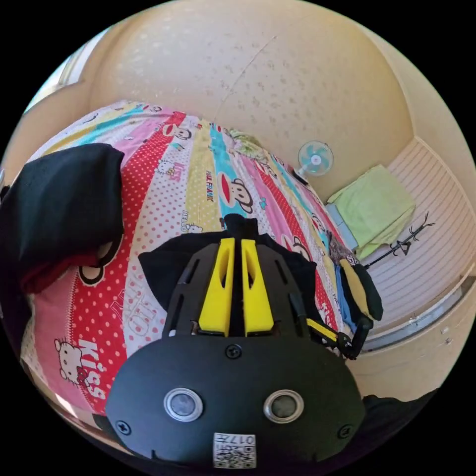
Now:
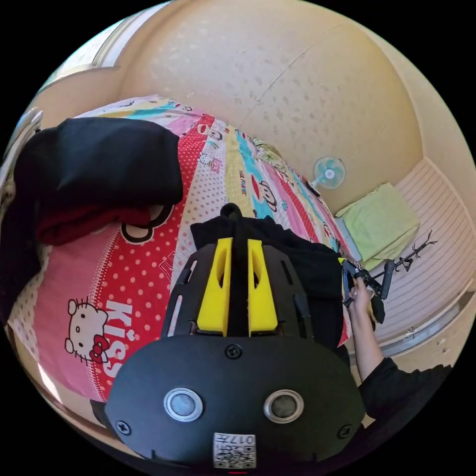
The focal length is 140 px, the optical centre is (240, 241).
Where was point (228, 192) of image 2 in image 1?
[189, 203]
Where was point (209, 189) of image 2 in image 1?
[165, 205]
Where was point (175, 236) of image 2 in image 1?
[124, 271]
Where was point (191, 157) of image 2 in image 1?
[147, 169]
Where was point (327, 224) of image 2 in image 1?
[317, 215]
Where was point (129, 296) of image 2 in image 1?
[93, 335]
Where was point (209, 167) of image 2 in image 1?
[168, 176]
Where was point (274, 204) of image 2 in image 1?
[250, 204]
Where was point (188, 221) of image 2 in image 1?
[137, 251]
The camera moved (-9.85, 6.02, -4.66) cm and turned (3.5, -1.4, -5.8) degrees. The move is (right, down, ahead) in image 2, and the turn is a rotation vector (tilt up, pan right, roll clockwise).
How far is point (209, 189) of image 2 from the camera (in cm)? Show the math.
In image 1: (165, 205)
Lens distortion: too large to triangulate
Depth by eye ~ 41.0 cm
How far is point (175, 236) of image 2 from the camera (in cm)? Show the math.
In image 1: (124, 271)
Lens distortion: too large to triangulate
Depth by eye ~ 26.7 cm
